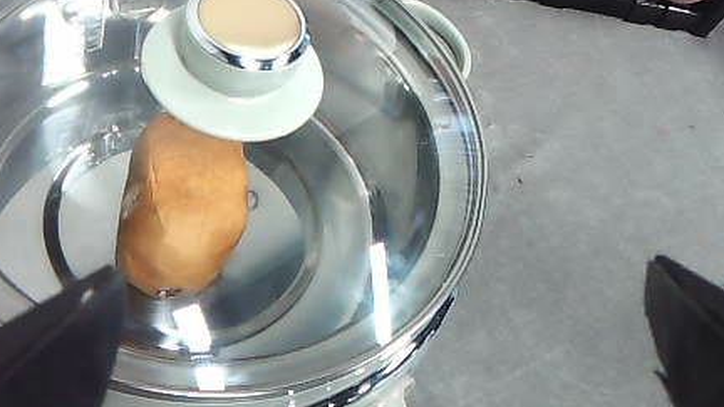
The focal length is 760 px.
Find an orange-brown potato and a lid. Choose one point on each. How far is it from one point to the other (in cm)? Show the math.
Orange-brown potato: at (183, 216), depth ≈ 32.8 cm
Lid: at (19, 103), depth ≈ 35.8 cm
Offset in the image plane ≈ 9.8 cm
Depth offset = 35.8 - 32.8 = 3.0 cm
Straight-line distance = sqrt(offset in the image plane^2 + depth offset^2) = sqrt(9.8^2 + 3.0^2) = 10.2 cm
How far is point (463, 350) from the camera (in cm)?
45.0
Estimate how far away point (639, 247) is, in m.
0.55
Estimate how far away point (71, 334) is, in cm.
10.3
